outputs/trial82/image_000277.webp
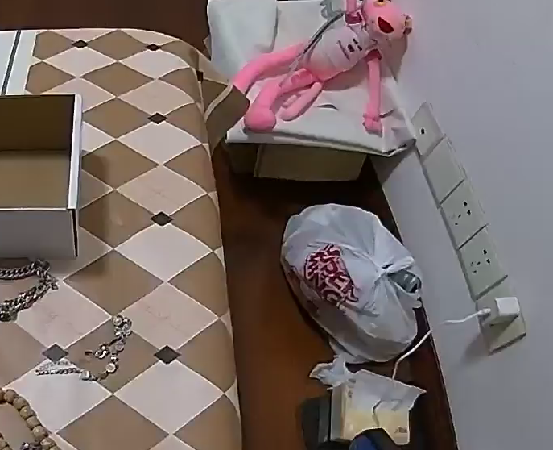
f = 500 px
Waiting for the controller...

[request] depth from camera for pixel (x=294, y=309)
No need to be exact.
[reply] about 0.92 meters
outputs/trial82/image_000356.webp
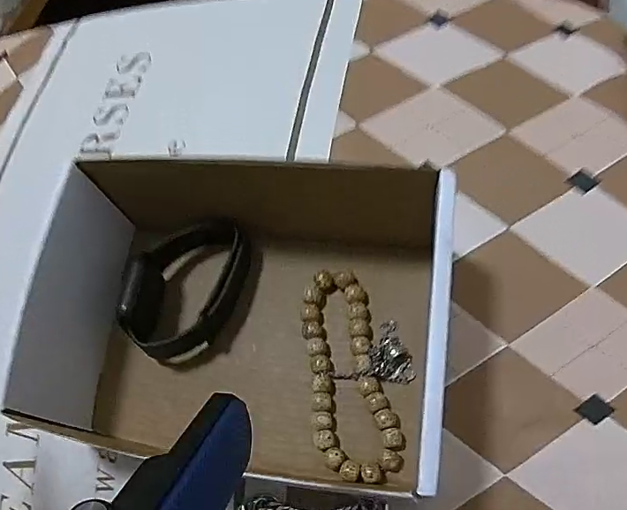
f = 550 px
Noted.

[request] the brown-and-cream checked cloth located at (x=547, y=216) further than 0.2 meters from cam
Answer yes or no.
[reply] yes
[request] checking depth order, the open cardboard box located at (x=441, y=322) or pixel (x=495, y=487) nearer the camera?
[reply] the open cardboard box located at (x=441, y=322)
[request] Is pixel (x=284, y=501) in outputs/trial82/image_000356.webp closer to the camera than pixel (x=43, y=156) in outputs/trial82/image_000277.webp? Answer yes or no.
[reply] yes
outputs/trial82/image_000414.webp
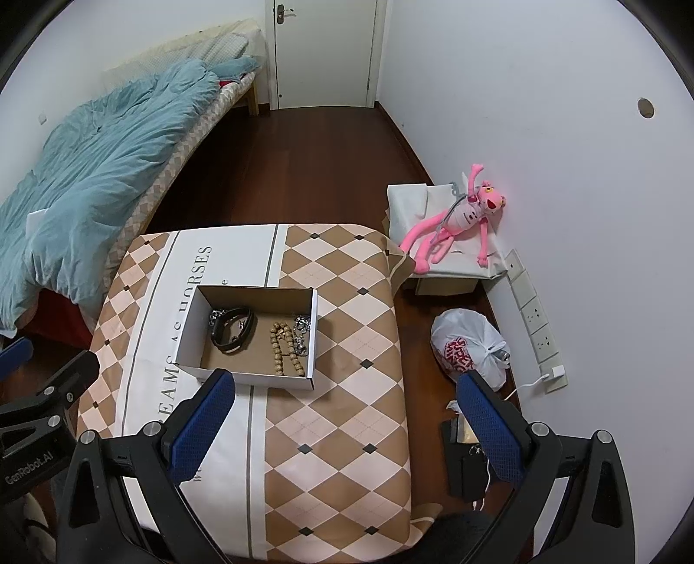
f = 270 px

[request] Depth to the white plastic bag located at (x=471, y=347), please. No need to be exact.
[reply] about 0.67 meters
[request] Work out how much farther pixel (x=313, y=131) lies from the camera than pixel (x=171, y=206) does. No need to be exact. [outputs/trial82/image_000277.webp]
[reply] about 0.48 meters
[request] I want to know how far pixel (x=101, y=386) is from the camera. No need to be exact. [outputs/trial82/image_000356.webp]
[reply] about 0.27 meters
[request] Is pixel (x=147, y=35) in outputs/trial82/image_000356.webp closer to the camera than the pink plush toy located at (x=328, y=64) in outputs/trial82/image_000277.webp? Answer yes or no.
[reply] yes
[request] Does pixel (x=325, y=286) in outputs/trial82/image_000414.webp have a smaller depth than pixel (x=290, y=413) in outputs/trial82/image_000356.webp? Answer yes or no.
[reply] no
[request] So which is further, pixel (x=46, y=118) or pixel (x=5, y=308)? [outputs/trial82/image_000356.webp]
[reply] pixel (x=46, y=118)
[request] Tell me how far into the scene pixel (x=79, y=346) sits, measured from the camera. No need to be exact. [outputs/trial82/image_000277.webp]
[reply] about 0.34 meters
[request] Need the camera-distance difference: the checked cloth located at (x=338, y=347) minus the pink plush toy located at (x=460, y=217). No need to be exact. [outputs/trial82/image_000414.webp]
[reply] about -0.42 meters
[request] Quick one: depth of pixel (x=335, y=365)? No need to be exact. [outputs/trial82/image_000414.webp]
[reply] about 0.37 meters
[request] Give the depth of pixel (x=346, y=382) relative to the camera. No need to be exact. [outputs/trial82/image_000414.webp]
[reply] about 0.36 meters
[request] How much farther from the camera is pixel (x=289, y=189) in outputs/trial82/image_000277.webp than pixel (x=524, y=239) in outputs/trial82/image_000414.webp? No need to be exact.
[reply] 0.41 meters
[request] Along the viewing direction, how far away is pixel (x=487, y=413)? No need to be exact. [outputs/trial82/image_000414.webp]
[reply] about 0.08 meters
